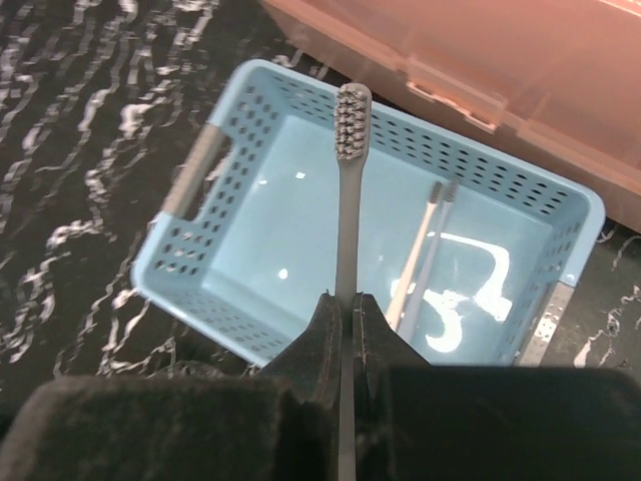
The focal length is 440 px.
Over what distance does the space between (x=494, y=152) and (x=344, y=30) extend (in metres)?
0.136

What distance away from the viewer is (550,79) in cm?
21.8

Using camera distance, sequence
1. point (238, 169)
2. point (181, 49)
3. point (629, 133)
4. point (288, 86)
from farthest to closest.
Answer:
point (181, 49) → point (238, 169) → point (288, 86) → point (629, 133)

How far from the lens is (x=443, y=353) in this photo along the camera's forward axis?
0.356 metres

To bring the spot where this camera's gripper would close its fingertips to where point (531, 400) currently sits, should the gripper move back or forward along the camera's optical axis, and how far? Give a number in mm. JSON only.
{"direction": "back", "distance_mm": 118}

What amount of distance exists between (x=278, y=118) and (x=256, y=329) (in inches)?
7.74

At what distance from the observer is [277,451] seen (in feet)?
0.114

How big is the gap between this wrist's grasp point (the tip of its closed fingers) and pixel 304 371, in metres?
0.069

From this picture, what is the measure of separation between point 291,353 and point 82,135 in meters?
0.500

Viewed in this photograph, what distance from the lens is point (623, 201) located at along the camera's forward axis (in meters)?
0.276

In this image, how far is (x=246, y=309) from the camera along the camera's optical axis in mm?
409

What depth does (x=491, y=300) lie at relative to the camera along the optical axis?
352 millimetres

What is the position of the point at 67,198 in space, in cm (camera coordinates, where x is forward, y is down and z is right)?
(49.0, -4.5, -27.2)

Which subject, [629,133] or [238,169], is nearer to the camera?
[629,133]

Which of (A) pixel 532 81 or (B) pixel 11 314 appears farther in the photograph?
(B) pixel 11 314

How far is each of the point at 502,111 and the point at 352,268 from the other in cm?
18.5

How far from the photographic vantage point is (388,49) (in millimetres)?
290

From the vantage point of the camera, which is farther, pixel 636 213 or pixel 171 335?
pixel 171 335

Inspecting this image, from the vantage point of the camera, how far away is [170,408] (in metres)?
0.033

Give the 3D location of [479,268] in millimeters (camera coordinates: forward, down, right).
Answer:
(359, 23, 135)

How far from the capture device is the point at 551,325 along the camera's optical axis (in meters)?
0.266

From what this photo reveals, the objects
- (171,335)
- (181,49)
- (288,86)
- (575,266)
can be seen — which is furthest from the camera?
(181,49)

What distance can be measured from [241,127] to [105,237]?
0.656ft

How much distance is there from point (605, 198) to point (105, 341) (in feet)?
1.519

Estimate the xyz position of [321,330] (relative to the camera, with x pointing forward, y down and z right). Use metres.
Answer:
(0.104, 0.022, 0.000)

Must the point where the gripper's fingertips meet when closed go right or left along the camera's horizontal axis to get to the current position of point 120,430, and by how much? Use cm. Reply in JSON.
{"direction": "left", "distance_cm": 1.9}

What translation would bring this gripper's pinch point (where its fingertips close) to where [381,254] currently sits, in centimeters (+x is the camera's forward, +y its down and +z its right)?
(23.4, -0.7, 5.0)
